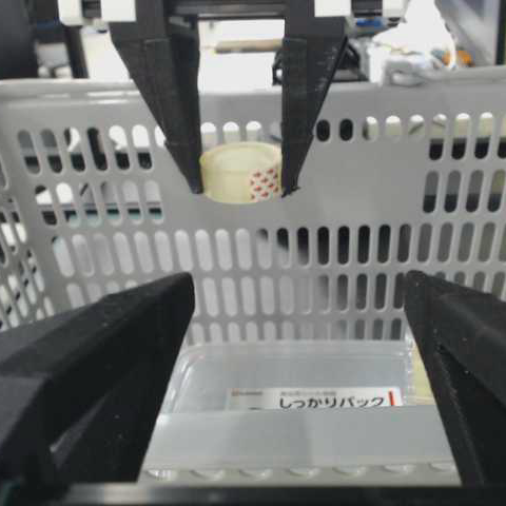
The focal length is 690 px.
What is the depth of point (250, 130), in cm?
36.9
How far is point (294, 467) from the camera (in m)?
0.234
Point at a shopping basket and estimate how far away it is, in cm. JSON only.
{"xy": [501, 190], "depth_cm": 37.5}
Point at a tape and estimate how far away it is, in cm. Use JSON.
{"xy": [239, 172], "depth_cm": 26.2}
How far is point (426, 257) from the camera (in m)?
0.391
